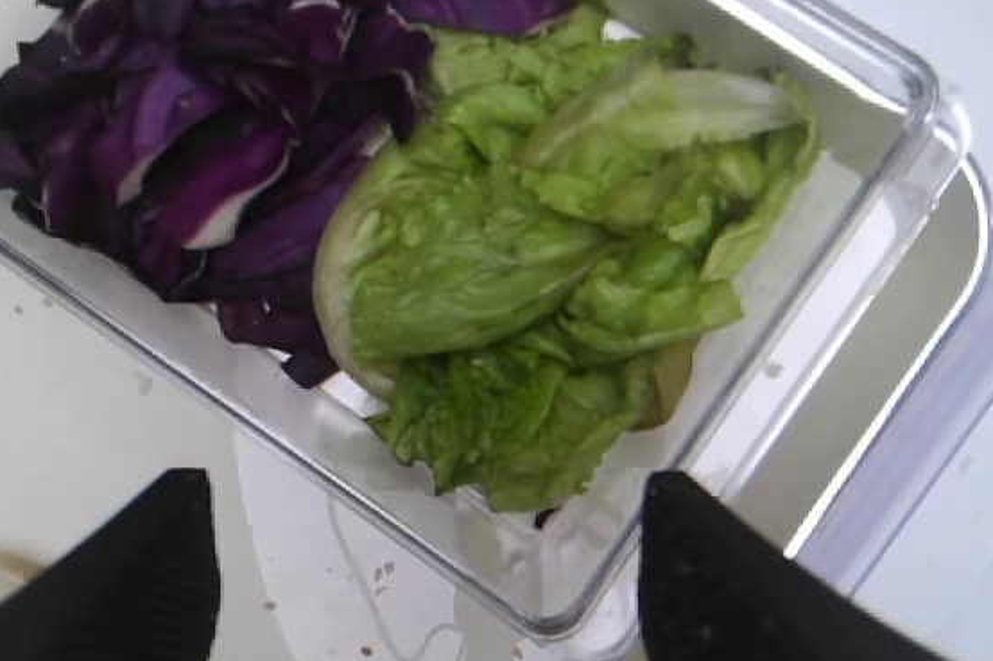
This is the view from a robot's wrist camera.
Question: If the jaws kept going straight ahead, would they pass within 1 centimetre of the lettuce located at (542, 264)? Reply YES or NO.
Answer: NO

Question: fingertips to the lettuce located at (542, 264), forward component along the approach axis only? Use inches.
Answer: approx. 4 inches

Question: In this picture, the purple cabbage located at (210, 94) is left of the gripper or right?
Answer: left

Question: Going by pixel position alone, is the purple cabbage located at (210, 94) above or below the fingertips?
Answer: above

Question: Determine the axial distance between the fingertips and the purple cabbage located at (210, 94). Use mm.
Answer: approx. 113 millimetres

